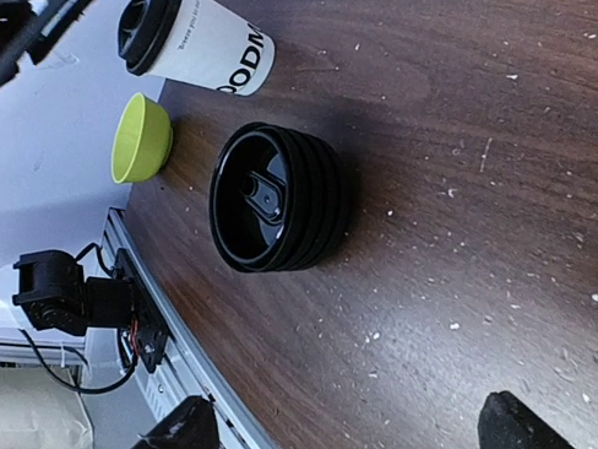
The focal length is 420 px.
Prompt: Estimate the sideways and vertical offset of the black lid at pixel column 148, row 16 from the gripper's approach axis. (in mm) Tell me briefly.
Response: Shift 143mm left and 104mm up.

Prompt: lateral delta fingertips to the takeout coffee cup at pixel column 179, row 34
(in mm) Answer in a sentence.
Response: Relative to the jaws, the side-to-side position of the takeout coffee cup at pixel column 179, row 34 is 123mm left.

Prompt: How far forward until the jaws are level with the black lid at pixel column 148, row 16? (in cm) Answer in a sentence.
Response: The approach depth from the fingertips to the black lid at pixel column 148, row 16 is about 23.0cm.

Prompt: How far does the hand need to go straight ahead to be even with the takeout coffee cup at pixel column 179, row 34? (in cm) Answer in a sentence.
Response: The approach depth from the fingertips to the takeout coffee cup at pixel column 179, row 34 is about 24.0cm.

